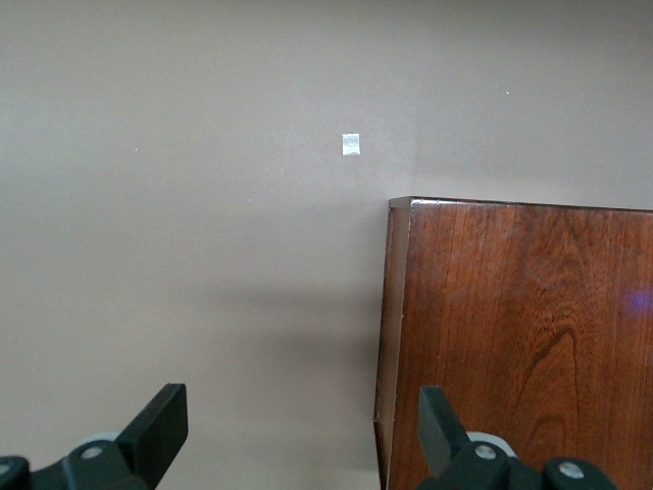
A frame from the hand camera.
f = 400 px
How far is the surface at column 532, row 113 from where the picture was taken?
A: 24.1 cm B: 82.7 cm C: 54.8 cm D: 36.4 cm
C
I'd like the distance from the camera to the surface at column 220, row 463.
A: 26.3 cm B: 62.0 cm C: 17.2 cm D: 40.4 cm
B
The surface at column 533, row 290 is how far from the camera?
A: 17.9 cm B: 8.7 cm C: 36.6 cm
C
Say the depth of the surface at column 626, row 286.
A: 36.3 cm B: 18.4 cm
A
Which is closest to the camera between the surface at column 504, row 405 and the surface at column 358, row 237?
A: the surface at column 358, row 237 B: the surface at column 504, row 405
B
